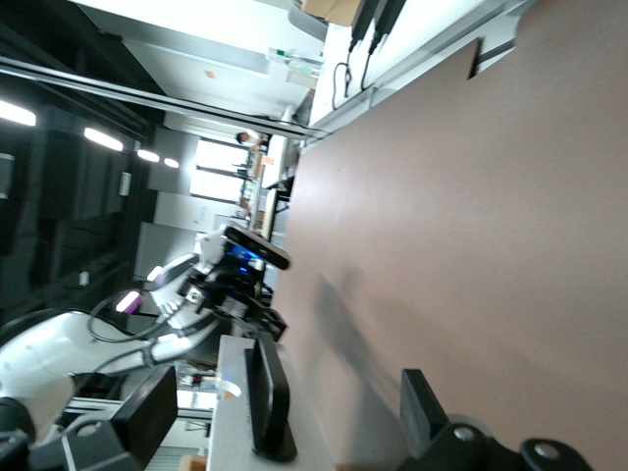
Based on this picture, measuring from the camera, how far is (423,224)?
1.360ft

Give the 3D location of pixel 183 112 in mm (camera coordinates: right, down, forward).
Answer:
(-462, -435, 1318)

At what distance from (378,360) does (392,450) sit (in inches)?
3.95

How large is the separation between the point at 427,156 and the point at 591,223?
9.22 inches

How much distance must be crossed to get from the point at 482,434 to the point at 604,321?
0.143 m

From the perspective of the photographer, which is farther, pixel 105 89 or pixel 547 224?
pixel 105 89

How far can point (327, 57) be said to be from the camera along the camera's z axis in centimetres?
128.6

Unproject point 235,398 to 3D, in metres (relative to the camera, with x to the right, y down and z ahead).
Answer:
(-0.056, 0.113, 0.264)

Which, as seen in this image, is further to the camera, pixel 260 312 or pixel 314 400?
pixel 314 400

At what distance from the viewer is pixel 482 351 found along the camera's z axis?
0.936 ft

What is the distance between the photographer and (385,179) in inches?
21.61

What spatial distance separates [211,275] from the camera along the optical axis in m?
0.556

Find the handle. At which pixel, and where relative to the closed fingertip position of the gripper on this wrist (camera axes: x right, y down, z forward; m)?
(267, 395), offset (-0.020, 0.039, 0.071)

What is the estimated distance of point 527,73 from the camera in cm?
29.4

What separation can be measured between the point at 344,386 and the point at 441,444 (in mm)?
479

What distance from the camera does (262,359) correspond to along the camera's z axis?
0.272 metres

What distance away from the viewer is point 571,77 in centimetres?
25.0

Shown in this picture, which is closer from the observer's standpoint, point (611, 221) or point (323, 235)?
point (611, 221)
